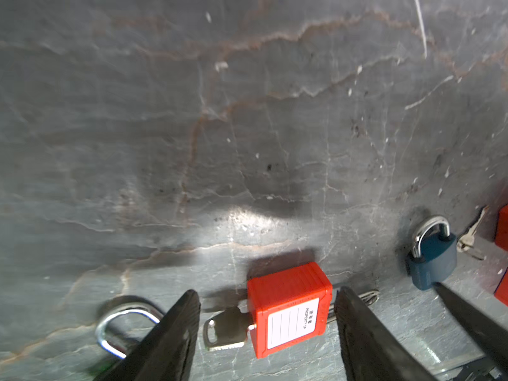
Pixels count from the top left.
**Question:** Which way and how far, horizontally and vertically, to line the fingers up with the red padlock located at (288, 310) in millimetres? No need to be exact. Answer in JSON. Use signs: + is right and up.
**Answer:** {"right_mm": 12, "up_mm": -22}

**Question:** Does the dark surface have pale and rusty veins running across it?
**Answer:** Yes, pale and rusty brown veins run across the dark surface.

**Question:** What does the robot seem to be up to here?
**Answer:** Picking up padlocks

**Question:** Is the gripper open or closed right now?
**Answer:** The gripper is open, with a gap between its two black fingers.

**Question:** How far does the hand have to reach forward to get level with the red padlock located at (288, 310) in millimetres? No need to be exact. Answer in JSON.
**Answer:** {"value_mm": 11}

